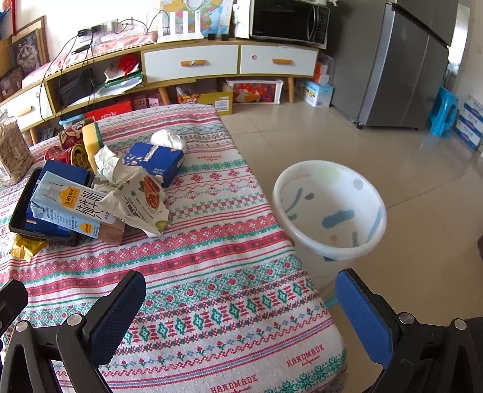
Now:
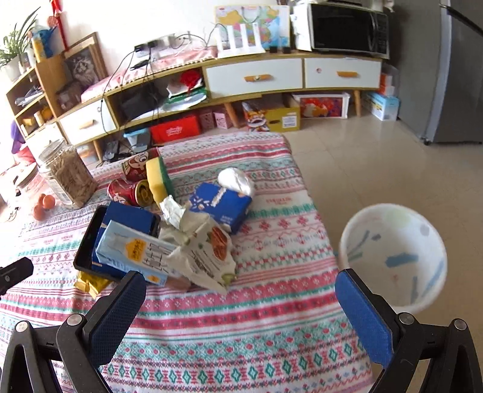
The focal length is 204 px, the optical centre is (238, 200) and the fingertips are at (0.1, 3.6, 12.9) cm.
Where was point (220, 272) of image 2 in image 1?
[153, 220]
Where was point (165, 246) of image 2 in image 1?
[98, 194]
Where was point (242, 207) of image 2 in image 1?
[174, 160]
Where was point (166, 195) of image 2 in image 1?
[101, 148]
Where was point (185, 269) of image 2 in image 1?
[118, 212]
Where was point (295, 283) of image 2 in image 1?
[231, 227]
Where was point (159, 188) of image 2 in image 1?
[94, 147]
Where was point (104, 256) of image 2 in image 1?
[38, 205]
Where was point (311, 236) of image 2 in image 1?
[243, 186]
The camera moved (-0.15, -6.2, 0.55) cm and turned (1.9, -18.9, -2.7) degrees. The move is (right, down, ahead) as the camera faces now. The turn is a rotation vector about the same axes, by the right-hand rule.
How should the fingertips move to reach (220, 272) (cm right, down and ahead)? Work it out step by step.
In image 1: (153, 220)
Lens distortion: small
With the camera's turn undone = (153, 220) rotated by (-1.9, 18.9, 2.7) degrees = (224, 223)
Parallax in y = 223 - 272 = -49 px
Pixels from centre = 223 - 200 = 23 px
Depth = (focal length * move down - pixels from centre * move ahead) / parallax = (204 * (-6.2) - 23 * 0.55) / (-49) = (-1264.8 - 12.65) / (-49) = -1277.45 / (-49) = 26.1 cm
Right of the camera ≈ -2.4 cm
Down from the camera ≈ 9.7 cm
Offset = (right, down, depth) - fingertips = (-2.4, 9.7, 26.1) - (0.1, 3.6, 12.9) = (-2.5, 6.1, 13.2) cm
Would the fingertips close on that exact spot? no
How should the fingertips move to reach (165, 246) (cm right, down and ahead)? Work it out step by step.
In image 1: (98, 194)
Lens distortion: too large to triangulate
Depth ≈ 23.1 cm
Right of the camera ≈ -8.8 cm
Down from the camera ≈ 5.5 cm
Offset = (right, down, depth) - fingertips = (-8.8, 5.5, 23.1) - (0.1, 3.6, 12.9) = (-8.9, 1.9, 10.2) cm
Would the fingertips close on that exact spot? no
